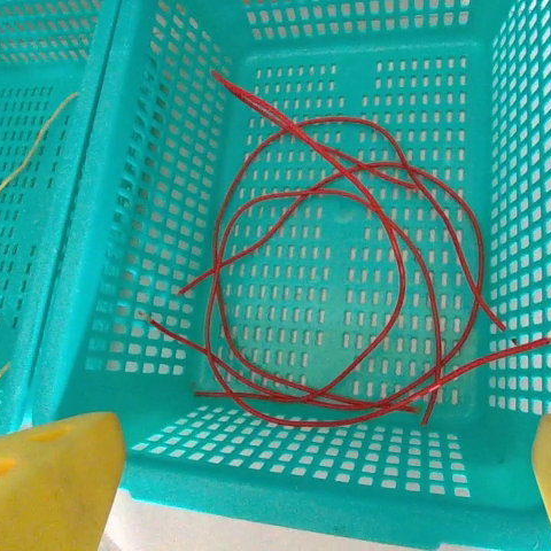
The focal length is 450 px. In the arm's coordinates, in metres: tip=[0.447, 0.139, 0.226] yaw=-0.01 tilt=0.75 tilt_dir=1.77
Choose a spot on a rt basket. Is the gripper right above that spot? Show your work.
Rt basket: pixel (481, 86)
Spot straight below the gripper: (384, 411)
Error right in the picture ≈ 0.075 m
Error up in the picture ≈ 0.223 m
Picture right, in the arm's axes = (cos(yaw), sin(yaw)) = (cos(-0.01), sin(-0.01)) = (1.000, -0.010)
Picture up, in the arm's axes = (-sin(yaw), cos(yaw)) = (0.010, 1.000)
Move = error right × picture right + error up × picture up = 0.075 × (1.000, -0.010) + 0.223 × (0.010, 1.000) = (0.077, 0.222) m
Goal = tip + move = (0.447, 0.139) + (0.077, 0.222) = (0.524, 0.361) m
Length of the move = √(0.077² + 0.222²) = 0.235 m
Lined up (within 0.02 m)? 0.235 ≥ 0.02, so no
